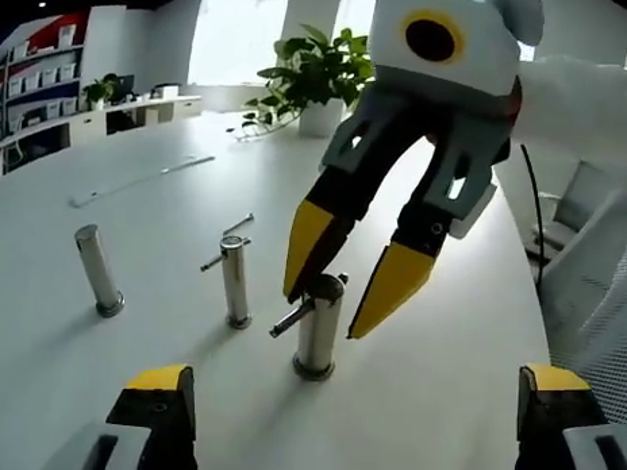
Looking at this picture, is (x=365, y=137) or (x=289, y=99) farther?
(x=289, y=99)

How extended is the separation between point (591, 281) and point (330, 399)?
30.5 centimetres

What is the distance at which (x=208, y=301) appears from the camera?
0.201 metres

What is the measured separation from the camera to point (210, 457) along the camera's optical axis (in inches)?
4.03

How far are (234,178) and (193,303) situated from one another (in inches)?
10.89

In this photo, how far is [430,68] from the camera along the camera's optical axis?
0.356ft

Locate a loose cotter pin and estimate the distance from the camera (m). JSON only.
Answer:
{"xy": [238, 223], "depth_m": 0.305}

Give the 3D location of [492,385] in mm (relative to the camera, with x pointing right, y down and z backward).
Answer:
(119, 103, -147)

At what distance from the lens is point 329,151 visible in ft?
0.483

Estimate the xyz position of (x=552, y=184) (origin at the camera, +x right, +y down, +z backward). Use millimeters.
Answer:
(1917, -446, -1714)

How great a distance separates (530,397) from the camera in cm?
6.4

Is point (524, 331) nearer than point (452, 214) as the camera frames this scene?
No

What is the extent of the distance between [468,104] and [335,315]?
12.5 centimetres

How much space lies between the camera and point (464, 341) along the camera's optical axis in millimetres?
186

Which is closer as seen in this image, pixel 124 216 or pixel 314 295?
pixel 314 295

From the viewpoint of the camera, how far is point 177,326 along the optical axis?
17.5 cm

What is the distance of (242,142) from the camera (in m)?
0.669

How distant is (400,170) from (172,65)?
180.95 inches
